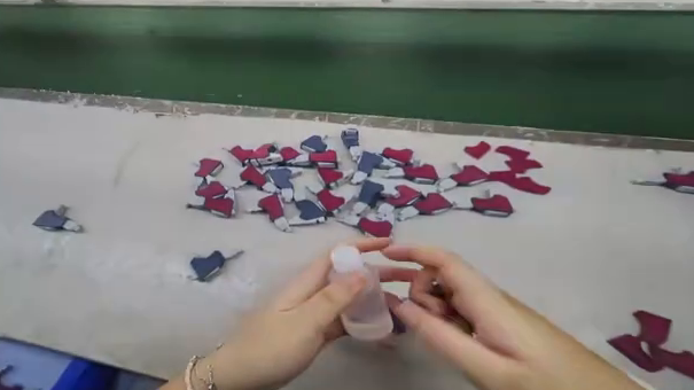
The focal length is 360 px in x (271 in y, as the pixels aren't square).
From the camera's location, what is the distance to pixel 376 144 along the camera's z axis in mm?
483

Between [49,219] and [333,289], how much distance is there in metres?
0.379

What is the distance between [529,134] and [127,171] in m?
0.537

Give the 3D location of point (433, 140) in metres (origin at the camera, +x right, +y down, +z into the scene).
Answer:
(0.109, -0.098, 0.504)

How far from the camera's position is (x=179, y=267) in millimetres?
383

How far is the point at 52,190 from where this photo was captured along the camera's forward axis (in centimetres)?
42.0

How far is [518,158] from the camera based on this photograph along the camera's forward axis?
1.653 ft

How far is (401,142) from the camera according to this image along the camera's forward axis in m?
0.491

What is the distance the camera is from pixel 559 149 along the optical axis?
0.520m

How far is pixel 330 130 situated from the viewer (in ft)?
1.588

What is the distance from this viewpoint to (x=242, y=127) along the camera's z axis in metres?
0.483

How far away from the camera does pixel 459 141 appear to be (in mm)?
507

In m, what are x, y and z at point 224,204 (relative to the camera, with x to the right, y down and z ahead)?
(-0.143, 0.016, 0.407)

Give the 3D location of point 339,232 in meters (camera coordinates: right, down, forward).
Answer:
(-0.012, 0.052, 0.415)

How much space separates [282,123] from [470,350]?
1.282 feet

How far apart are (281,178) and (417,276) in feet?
0.741
